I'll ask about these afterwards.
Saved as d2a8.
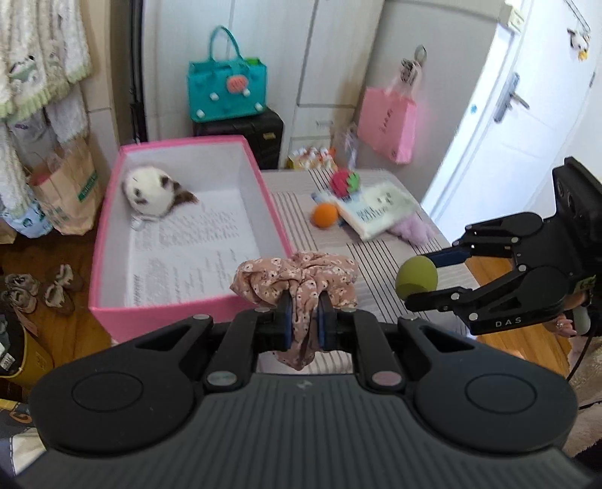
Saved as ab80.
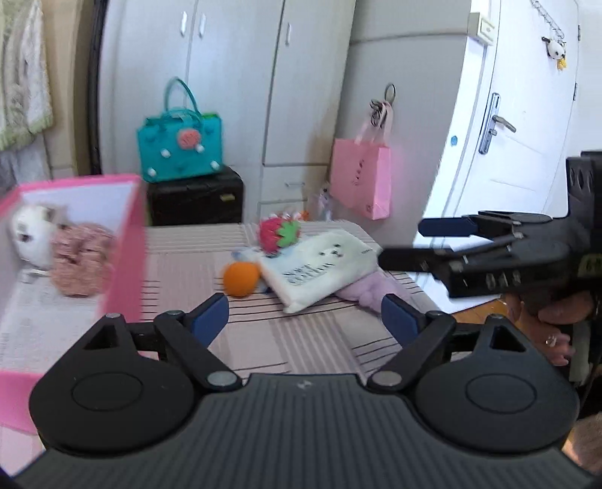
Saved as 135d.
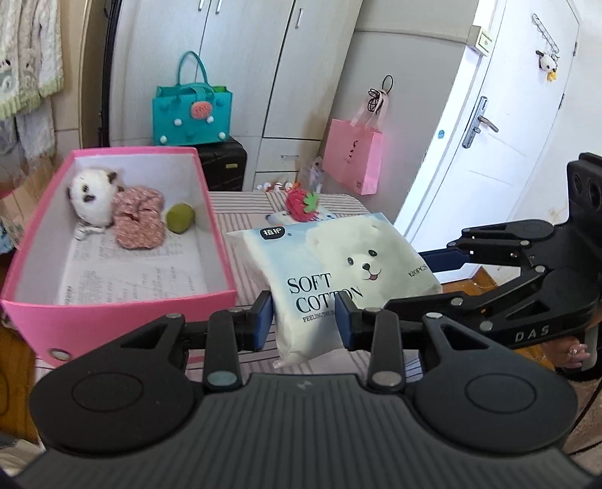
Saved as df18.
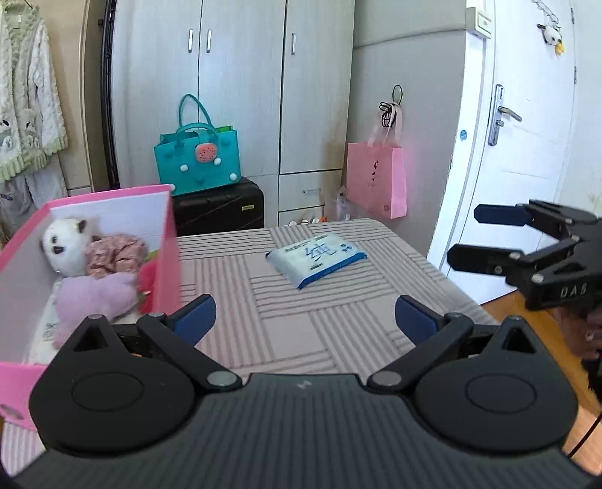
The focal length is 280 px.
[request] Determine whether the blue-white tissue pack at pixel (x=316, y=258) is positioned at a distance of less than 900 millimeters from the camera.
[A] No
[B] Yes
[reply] B
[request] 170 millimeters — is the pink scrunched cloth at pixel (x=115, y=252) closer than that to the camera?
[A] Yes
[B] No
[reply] B
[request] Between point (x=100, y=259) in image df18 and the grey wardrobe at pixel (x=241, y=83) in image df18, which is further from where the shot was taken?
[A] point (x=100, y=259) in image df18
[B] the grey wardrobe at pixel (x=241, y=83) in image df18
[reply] B
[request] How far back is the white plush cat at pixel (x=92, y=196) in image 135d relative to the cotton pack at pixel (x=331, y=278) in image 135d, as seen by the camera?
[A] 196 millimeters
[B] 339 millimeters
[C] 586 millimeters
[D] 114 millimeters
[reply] D
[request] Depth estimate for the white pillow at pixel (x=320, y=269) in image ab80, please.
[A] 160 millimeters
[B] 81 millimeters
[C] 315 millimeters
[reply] C
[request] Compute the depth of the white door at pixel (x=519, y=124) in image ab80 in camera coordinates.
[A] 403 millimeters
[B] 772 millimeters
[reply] B
